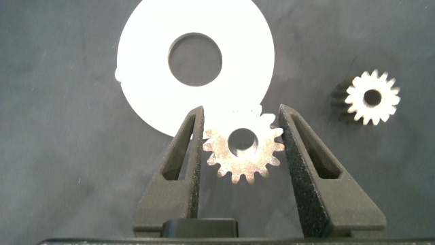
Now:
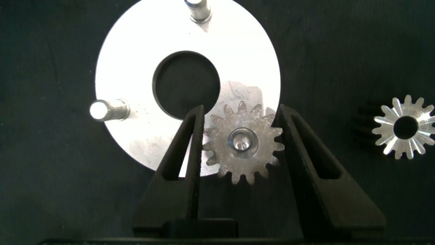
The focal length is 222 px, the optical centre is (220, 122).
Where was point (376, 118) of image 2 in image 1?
[348, 90]
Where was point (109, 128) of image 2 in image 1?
[126, 95]
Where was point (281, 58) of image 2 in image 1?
[275, 41]
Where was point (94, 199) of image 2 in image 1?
[108, 158]
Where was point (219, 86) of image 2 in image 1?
[222, 63]
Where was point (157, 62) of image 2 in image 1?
[171, 41]
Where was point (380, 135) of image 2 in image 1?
[351, 104]
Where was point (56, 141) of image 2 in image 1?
[79, 105]
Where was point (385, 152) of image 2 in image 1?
[355, 119]
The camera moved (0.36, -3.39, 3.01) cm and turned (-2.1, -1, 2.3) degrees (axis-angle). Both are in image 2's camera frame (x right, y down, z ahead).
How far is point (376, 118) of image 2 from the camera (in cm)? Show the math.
In image 1: (348, 90)
Lens distortion: small
Corrected for the turn = (348, 90) rotated by (2.1, 1, -2.3) degrees = (352, 76)
Disparity in y = 76 − 118 = -42 px
Pixels from centre = 76 − 122 = -46 px
Depth = (focal length × move down − pixels from centre × move ahead) ÷ disparity = (222 × (-3.39) − (-46) × 3.01) ÷ (-42) = (-752.58 − (-138.46)) ÷ (-42) = -614.12 ÷ (-42) = 14.6 cm
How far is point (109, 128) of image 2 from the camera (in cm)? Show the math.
In image 1: (126, 95)
Lens distortion: small
Corrected for the turn = (126, 95) rotated by (2.1, 1, -2.3) degrees = (129, 91)
Disparity in y = 91 − 128 = -37 px
Pixels from centre = 91 − 122 = -31 px
Depth = (focal length × move down − pixels from centre × move ahead) ÷ disparity = (222 × (-3.39) − (-31) × 3.01) ÷ (-37) = (-752.58 − (-93.31)) ÷ (-37) = -659.27 ÷ (-37) = 17.8 cm
